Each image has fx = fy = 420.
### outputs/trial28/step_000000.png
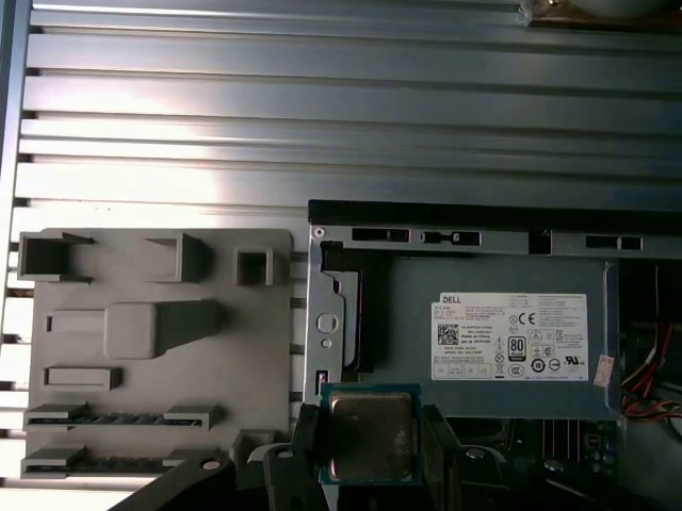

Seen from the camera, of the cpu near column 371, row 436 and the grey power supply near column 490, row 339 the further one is the grey power supply.
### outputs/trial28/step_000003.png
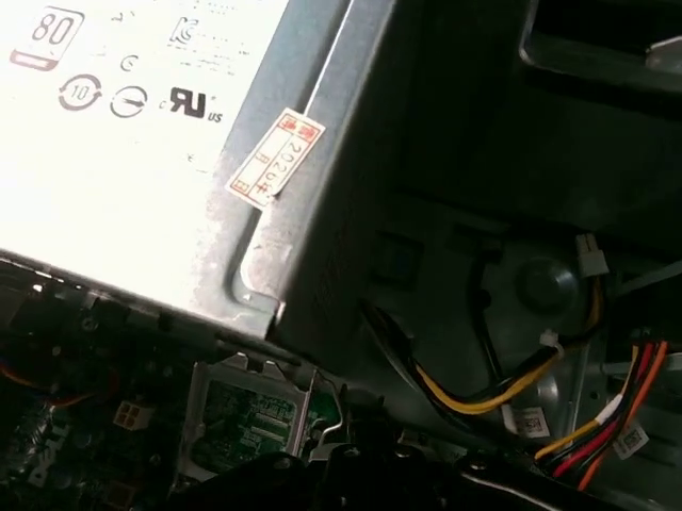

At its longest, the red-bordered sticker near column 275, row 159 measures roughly 0.6 inches.
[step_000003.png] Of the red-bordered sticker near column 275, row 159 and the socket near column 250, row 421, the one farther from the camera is the socket.
